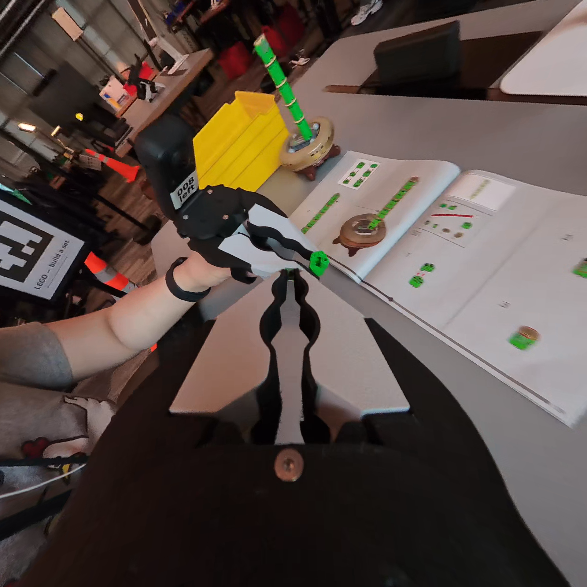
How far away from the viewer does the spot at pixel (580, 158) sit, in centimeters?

23.0

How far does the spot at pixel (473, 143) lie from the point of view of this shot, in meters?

0.298

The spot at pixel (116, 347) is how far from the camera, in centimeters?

40.7

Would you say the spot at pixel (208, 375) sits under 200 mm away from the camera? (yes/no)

Yes

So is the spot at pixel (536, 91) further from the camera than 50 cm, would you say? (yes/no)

No

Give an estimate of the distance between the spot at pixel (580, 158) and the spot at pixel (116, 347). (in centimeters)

62.6

